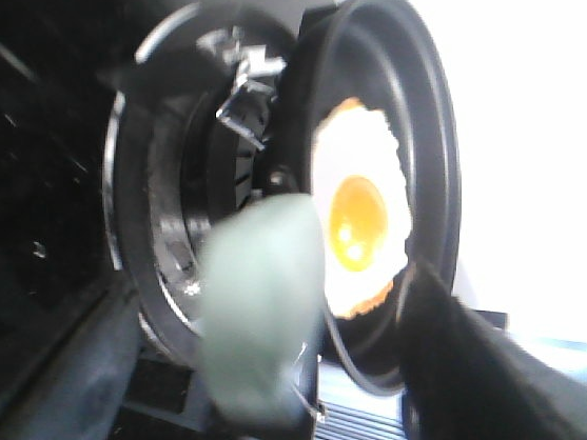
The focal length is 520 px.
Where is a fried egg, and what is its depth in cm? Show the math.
Location: (358, 183)
Edge pixels: (347, 100), (375, 306)
Size in the image = sqrt((375 - 347)**2 + (306 - 100)**2) = 208 px
Real size ~ 9.5 cm
Depth = focal length * real size / size in the image = 520 * 9.5 / 208 = 23.8 cm
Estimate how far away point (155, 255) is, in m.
0.20
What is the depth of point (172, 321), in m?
0.21
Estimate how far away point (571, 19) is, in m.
0.41
